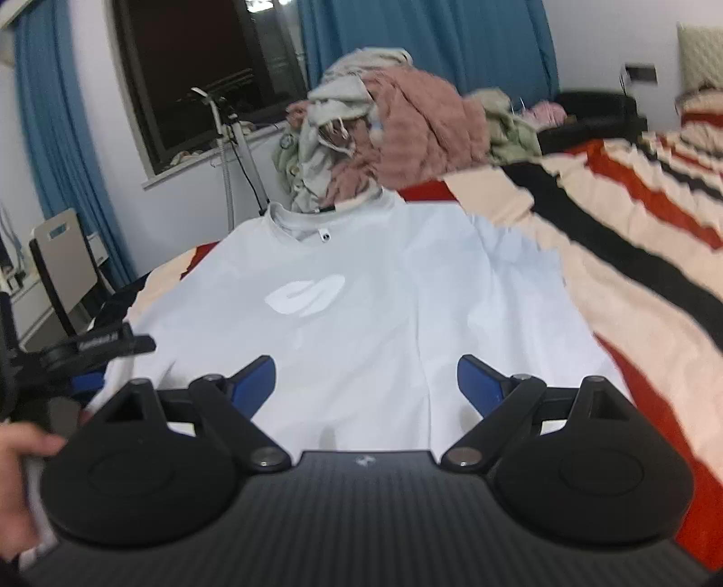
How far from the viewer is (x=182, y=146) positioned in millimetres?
1572

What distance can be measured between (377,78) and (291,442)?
3.943 ft

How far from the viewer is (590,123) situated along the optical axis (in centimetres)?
100.1

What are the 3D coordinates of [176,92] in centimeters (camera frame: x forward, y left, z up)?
(144.0, 107.2, 106.3)

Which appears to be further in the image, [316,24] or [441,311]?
[316,24]

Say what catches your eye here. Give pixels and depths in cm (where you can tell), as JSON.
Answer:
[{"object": "white T-shirt", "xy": [362, 325], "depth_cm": 32.4}, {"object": "pale logo", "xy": [307, 292], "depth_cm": 40.6}, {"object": "dark window", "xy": [198, 68]}, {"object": "striped blanket", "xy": [633, 280], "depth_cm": 29.4}]

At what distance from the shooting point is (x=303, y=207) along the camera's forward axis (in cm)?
126.3

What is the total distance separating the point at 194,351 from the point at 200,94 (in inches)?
52.03

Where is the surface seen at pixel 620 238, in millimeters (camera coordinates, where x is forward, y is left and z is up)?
(368, -354, 59)

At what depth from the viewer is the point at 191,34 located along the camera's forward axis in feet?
4.27

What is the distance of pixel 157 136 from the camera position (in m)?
1.51

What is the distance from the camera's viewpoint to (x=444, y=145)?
1.10 metres

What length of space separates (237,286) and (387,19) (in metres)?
1.62

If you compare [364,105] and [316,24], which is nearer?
[364,105]

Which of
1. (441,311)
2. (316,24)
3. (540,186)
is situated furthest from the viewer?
(316,24)

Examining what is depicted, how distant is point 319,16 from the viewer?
1.25 metres

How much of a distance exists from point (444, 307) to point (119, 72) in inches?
82.68

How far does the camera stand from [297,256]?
506 millimetres
